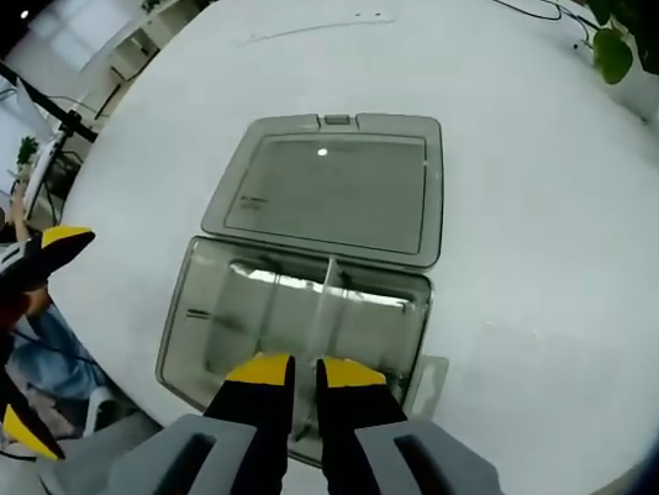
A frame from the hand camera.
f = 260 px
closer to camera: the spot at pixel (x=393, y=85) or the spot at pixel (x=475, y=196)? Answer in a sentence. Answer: The spot at pixel (x=475, y=196) is closer.
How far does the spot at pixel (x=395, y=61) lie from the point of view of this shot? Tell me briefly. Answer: 0.237 m.
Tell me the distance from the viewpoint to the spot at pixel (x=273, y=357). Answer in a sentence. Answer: I'd estimate 0.104 m.
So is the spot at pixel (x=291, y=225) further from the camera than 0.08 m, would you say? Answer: Yes
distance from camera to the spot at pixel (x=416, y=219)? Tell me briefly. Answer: Around 0.151 m.
